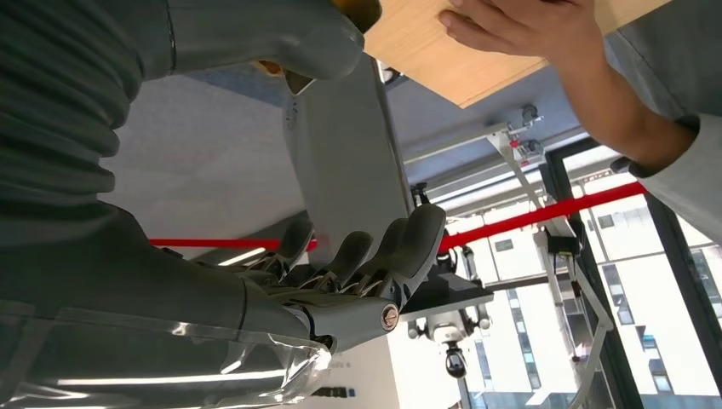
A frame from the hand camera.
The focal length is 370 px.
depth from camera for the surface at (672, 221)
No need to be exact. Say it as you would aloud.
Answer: two hundred seventy-three centimetres
